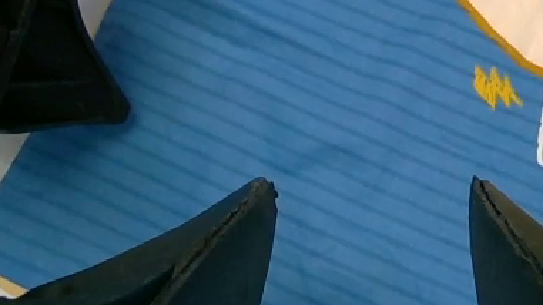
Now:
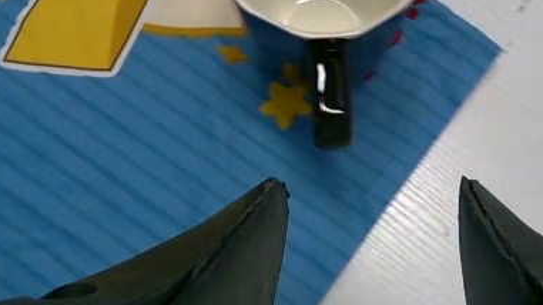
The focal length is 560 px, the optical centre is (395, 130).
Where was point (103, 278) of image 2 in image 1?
on the gripper
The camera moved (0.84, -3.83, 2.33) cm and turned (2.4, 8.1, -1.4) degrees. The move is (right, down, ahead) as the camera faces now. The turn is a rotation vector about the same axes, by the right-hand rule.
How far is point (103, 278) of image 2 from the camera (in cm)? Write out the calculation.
Same point in image 1: it moves with the camera, so can't triangulate
Depth ≈ 8.1 cm
